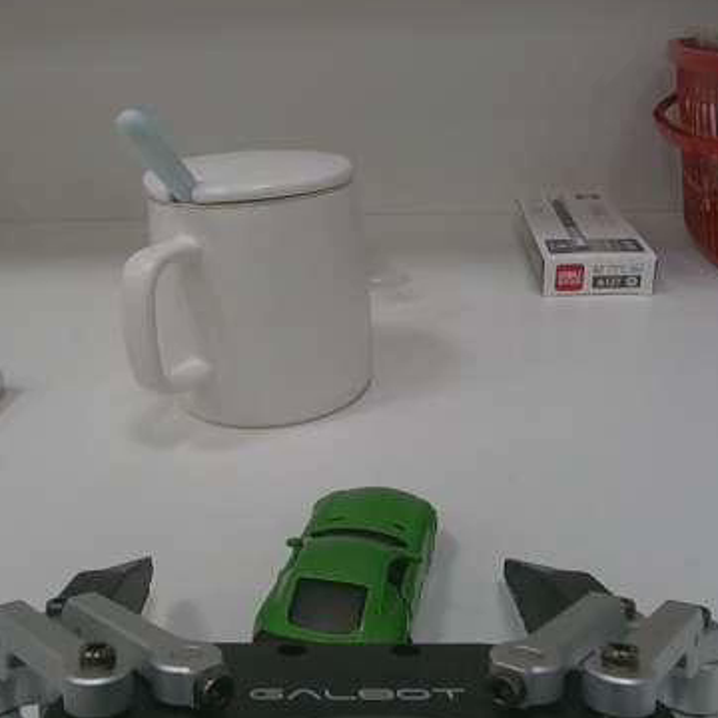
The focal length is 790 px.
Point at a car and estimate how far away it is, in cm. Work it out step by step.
Location: (350, 561)
Endpoints: (290, 555), (422, 588)
Apparent size = √((422 - 290)² + (588 - 555)²) = 136 px
True size ≈ 3.6 cm
Distance = focal length × true size / apparent size = 790 × 3.6 / 136 = 20.9 cm
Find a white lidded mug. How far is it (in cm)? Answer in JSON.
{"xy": [256, 286], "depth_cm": 29.1}
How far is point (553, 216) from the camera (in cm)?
48.5
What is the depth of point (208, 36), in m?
0.58
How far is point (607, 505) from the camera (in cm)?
25.4
